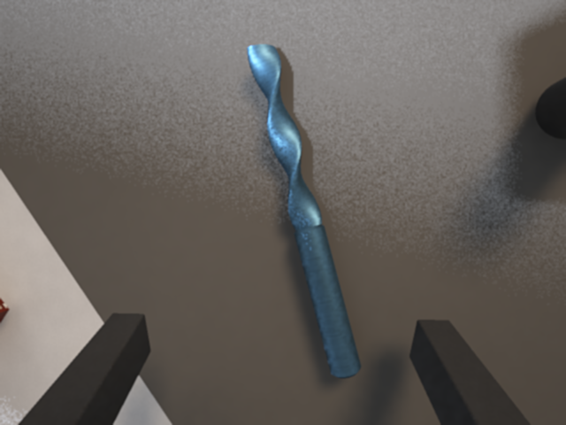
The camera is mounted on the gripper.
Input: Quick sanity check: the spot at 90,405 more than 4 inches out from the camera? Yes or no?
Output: no
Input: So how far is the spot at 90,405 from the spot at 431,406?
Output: approx. 4.1 inches
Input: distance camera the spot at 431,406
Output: approx. 4.3 inches
